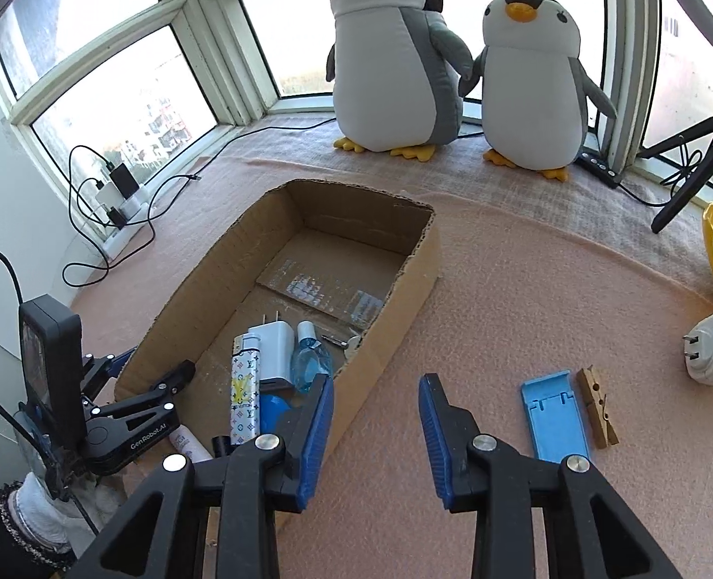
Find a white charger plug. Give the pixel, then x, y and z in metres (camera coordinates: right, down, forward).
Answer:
(272, 343), at (-0.062, 0.039, 0.223)

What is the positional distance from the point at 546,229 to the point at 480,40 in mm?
245

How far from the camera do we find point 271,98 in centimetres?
60.1

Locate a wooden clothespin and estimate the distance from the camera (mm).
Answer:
(597, 409), 146 mm

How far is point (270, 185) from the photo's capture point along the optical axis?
1.346ft

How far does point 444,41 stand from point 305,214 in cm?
25.1

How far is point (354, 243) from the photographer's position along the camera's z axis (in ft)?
0.95

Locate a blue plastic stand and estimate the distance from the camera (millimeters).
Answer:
(555,417), 160 millimeters

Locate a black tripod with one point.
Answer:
(704, 165)

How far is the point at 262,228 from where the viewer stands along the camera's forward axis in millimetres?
288

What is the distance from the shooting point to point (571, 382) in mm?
172

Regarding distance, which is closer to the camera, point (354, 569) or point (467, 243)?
point (354, 569)

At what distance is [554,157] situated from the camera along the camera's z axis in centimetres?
26.9

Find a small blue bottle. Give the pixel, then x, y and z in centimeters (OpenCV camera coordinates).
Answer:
(310, 361), at (-3.2, 5.0, 21.4)

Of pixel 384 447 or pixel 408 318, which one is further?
pixel 408 318

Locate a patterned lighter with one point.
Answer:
(245, 391)

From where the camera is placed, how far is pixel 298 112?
57.2cm

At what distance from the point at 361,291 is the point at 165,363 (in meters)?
0.18

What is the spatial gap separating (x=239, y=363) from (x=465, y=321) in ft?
0.55

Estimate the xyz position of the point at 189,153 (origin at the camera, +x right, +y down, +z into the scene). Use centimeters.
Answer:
(-37.1, -30.1, 57.9)

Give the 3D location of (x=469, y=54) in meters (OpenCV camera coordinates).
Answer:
(0.121, -0.265, 0.262)

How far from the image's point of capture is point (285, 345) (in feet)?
0.73

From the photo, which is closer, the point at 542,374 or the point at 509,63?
the point at 542,374
